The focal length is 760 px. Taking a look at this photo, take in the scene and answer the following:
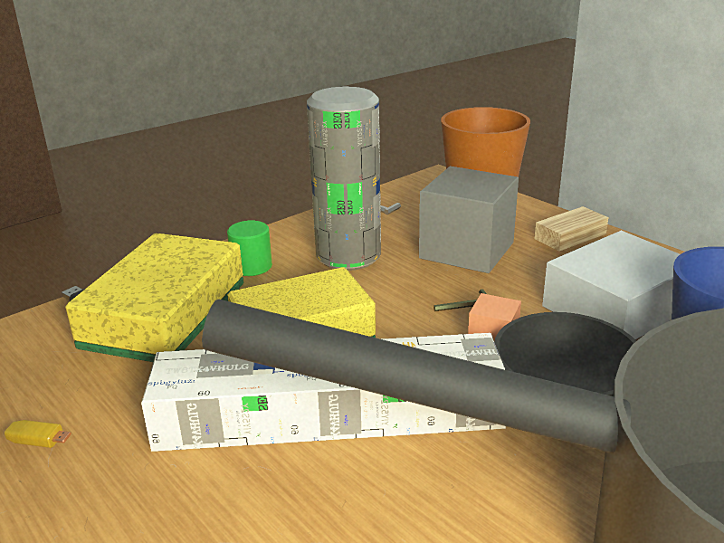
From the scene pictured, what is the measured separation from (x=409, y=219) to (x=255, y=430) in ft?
1.024

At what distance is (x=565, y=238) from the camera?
61.4cm

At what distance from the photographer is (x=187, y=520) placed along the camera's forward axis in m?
0.373

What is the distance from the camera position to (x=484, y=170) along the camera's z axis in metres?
0.626

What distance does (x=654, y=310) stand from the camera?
0.502 meters

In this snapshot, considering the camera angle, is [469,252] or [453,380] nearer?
[453,380]

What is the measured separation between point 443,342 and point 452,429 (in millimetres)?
51

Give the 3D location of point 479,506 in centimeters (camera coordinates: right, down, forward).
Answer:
(5.8, 11.7, 37.7)

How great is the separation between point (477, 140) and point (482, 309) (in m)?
0.179

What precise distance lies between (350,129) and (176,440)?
9.75 inches

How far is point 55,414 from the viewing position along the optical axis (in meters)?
0.449

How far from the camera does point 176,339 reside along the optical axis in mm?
491

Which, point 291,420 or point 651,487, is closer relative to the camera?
point 651,487

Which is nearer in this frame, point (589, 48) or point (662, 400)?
point (662, 400)

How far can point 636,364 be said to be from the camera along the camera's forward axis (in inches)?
13.13

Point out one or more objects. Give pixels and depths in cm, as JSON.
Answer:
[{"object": "can", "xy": [345, 176], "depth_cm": 55.4}, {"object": "cube", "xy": [468, 218], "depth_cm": 57.2}, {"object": "box", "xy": [288, 401], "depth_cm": 40.7}]

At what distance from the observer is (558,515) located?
0.370 m

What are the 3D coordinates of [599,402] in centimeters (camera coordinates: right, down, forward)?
(9.3, 5.1, 29.6)
